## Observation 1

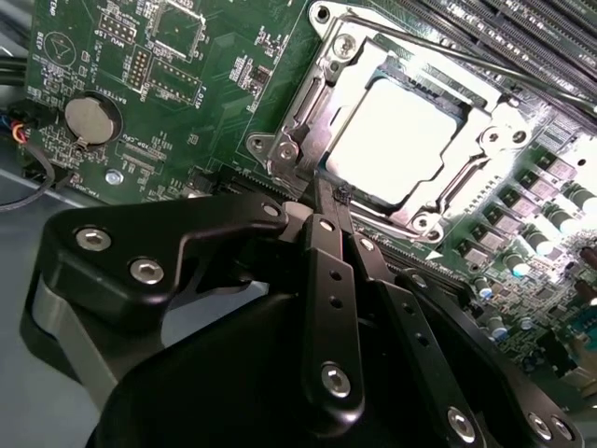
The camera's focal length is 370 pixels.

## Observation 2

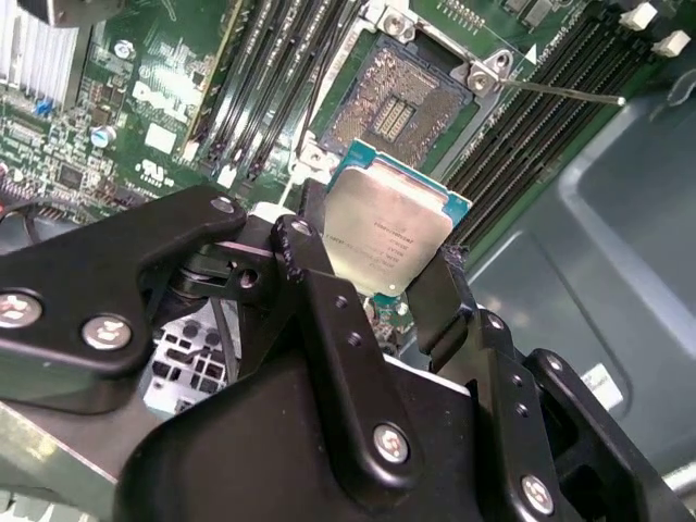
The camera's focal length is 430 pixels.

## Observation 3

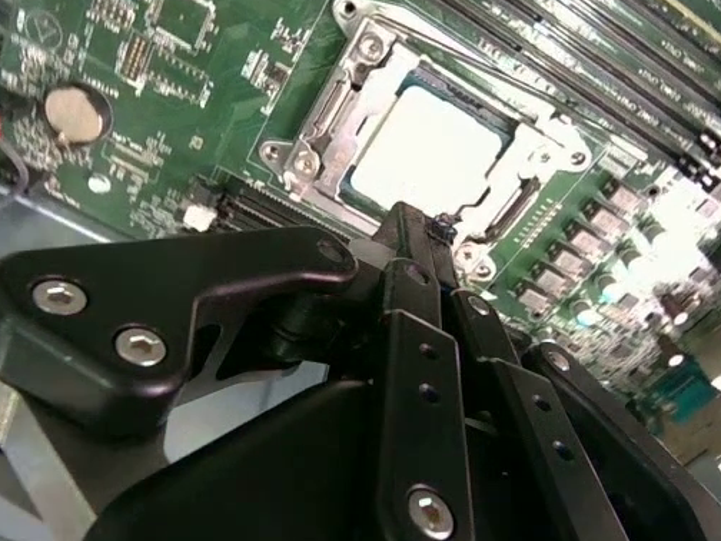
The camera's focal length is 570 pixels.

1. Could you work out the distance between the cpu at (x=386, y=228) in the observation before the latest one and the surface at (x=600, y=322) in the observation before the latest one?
96 mm
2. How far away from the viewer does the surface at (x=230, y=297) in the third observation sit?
89 mm
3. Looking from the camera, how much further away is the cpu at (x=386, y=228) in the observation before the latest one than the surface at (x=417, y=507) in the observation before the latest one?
81 mm
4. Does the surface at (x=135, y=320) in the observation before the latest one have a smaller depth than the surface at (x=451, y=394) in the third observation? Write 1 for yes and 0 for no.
1
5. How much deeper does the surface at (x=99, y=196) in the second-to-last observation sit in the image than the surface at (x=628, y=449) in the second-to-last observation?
142 mm
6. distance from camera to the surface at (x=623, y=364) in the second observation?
152 mm
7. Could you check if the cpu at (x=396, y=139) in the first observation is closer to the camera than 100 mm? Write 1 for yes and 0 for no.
0
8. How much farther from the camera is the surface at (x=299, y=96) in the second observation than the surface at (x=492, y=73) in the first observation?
61 mm
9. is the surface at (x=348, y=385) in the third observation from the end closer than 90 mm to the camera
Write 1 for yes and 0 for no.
1
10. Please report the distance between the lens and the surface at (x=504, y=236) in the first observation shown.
174 mm
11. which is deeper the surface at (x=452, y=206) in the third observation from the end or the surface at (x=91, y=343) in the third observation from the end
the surface at (x=452, y=206) in the third observation from the end
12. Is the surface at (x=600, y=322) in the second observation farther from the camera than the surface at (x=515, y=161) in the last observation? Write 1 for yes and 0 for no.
0
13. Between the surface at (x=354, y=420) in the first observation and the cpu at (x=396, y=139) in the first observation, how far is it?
113 mm
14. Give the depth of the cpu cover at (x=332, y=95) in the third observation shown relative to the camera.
188 mm
